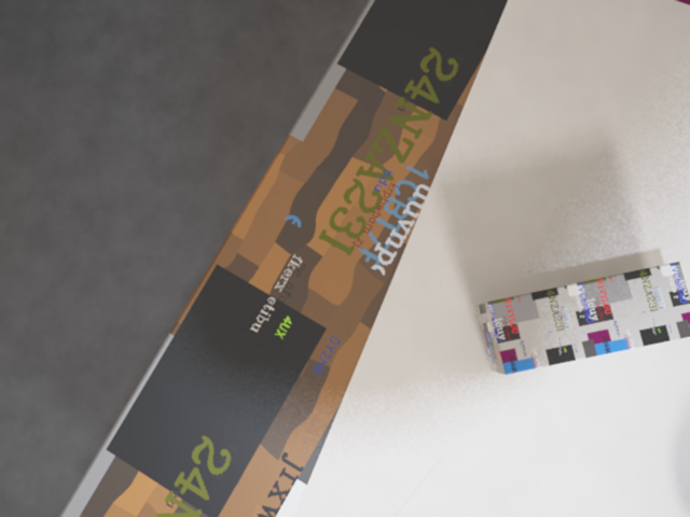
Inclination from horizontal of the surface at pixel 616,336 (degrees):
0
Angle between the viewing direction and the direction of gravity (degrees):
8
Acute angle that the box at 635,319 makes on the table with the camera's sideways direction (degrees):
12
